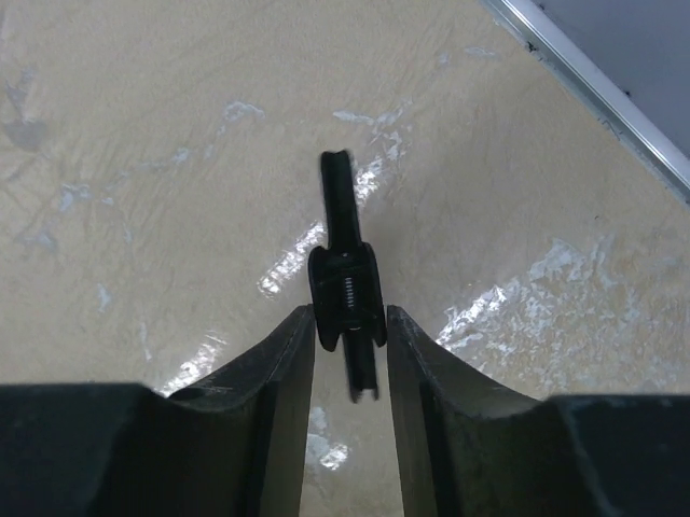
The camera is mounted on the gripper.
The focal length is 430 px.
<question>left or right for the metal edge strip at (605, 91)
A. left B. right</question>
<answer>B.</answer>
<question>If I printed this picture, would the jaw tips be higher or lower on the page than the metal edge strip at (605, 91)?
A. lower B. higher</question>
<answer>A.</answer>
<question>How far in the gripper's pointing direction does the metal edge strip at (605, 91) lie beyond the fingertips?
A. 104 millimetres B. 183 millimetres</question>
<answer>A.</answer>
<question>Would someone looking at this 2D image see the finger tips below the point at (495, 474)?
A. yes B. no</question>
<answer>B.</answer>
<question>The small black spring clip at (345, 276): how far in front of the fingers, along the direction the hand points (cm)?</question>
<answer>1.5 centimetres.</answer>
